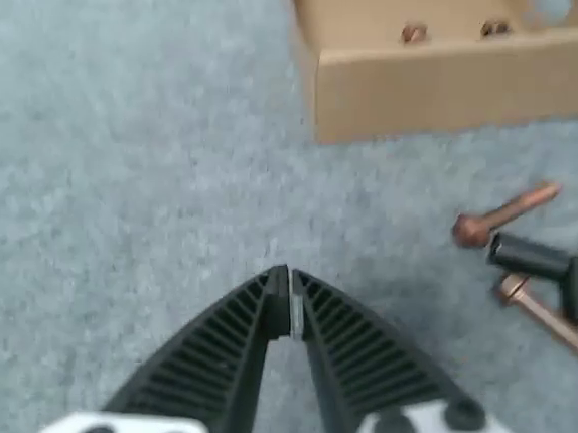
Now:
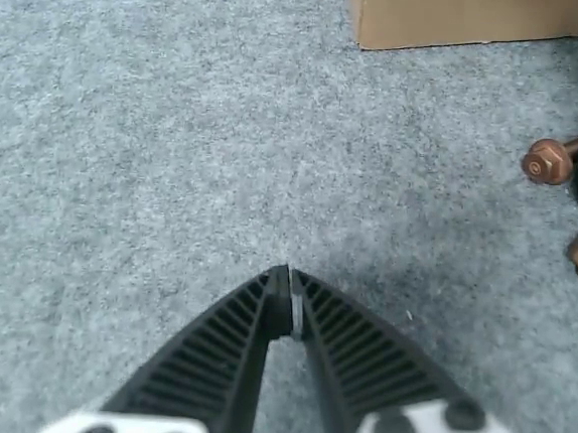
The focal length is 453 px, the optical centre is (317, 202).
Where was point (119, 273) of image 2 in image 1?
[123, 338]
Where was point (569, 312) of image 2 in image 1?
[495, 349]
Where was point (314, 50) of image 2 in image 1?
[281, 144]
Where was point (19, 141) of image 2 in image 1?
[36, 232]
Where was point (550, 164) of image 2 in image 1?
[472, 232]
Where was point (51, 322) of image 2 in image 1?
[66, 385]
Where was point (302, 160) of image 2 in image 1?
[274, 237]
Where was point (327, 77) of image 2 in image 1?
[292, 165]
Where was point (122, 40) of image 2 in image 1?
[124, 143]
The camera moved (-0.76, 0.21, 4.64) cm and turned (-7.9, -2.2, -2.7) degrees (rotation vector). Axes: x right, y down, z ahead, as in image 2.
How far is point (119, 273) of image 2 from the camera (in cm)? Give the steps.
Same point in image 1: (123, 338)
Lens distortion: small
With the camera's turn undone = (123, 338) rotated by (7.9, 2.2, 2.7) degrees = (144, 262)
Shift in x = 144 - 119 = 25 px
Pixels from centre = 144 - 317 = -173 px
Depth = (focal length × move right - pixels from centre × move ahead) / shift = (453 × (-0.76) - (-173) × 4.64) / 25 = (-344.28 - (-802.72)) / 25 = 458.44 / 25 = 18.3 cm
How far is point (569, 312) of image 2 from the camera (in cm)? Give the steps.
Same point in image 1: (495, 349)
Lens distortion: small
With the camera's turn undone = (495, 349) rotated by (7.9, 2.2, 2.7) degrees = (503, 293)
Shift in x = 503 - 569 = -66 px
Pixels from centre = 503 - 317 = 186 px
Depth = (focal length × move right - pixels from centre × move ahead) / shift = (453 × (-0.76) - 186 × 4.64) / (-66) = (-344.28 - 863.04) / (-66) = -1207.32 / (-66) = 18.3 cm
